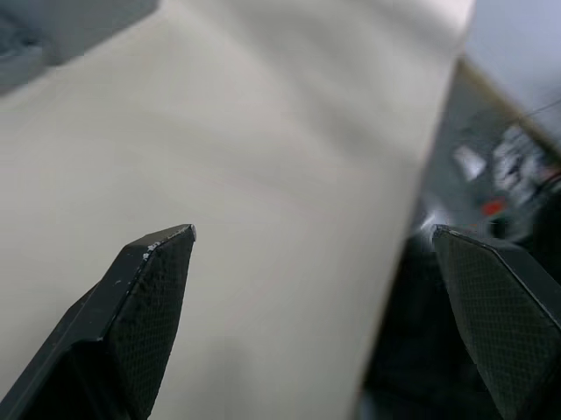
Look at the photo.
In this picture, how far from the camera is the surface at 166,15, in cm? 20.6
Which is at a greater distance from the camera, the surface at 484,364 or the surface at 280,97? surface at 280,97
Say the depth of the surface at 221,35. I need it in cm. 21.9
What distance separates the surface at 472,242 from the camera, in cm? 8.2
Find the distance between the surface at 267,68 and the camera. I need it in cm. 22.4
